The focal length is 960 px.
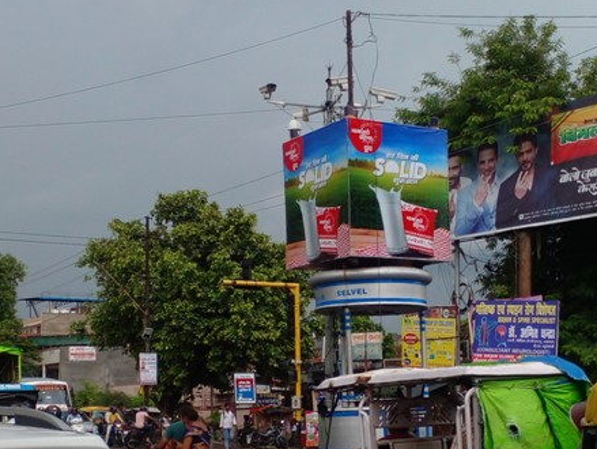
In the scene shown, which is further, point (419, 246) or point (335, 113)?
point (335, 113)

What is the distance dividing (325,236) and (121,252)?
20.5m

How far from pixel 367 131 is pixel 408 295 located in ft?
13.2

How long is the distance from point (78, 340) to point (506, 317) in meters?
55.9

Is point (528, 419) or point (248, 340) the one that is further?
point (248, 340)

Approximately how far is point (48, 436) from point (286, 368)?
36.2 m

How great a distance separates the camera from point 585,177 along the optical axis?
76.1 ft

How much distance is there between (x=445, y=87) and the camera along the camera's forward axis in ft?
91.7

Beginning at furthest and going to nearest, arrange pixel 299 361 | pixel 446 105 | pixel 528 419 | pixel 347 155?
pixel 299 361 → pixel 446 105 → pixel 347 155 → pixel 528 419

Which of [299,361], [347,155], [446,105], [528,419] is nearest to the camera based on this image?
[528,419]

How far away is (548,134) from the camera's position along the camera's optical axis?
24.5 metres

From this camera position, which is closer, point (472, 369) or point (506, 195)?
point (472, 369)

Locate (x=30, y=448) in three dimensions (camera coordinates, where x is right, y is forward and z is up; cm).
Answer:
(-91, 323, -76)

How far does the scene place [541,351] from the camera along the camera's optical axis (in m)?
20.7

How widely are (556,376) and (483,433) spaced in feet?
3.07

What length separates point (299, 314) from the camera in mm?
37373

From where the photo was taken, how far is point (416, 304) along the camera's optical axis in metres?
23.0

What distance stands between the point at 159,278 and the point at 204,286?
2242 mm

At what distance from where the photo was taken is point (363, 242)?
888 inches

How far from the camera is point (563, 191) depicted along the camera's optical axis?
938 inches

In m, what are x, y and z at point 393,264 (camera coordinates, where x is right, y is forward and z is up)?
(2.31, 23.17, -0.99)

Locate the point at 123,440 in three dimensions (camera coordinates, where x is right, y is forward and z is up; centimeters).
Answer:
(-705, 3800, -866)

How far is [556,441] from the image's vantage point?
7.39 meters
